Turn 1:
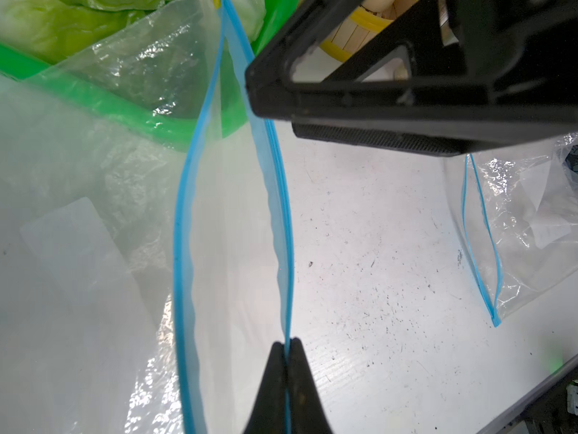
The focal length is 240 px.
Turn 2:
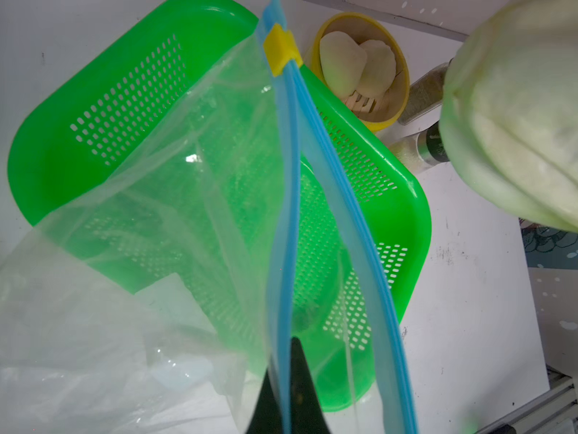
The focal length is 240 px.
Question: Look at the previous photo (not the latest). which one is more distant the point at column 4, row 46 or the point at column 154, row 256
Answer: the point at column 154, row 256

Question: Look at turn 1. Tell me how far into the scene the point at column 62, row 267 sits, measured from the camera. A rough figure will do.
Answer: roughly 20 centimetres

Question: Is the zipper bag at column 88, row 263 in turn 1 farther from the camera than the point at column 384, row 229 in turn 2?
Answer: no

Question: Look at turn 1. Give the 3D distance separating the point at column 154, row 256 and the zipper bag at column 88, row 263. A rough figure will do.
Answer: roughly 5 centimetres

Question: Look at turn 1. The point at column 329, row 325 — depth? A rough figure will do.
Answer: roughly 26 centimetres

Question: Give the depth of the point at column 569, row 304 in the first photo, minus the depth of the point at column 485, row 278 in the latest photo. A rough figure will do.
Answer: -8 centimetres

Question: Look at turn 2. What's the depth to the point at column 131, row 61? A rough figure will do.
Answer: roughly 21 centimetres

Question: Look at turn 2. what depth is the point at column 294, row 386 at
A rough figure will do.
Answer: roughly 7 centimetres

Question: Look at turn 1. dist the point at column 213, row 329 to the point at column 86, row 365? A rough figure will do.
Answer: roughly 10 centimetres

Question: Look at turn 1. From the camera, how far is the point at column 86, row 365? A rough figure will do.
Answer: roughly 19 centimetres

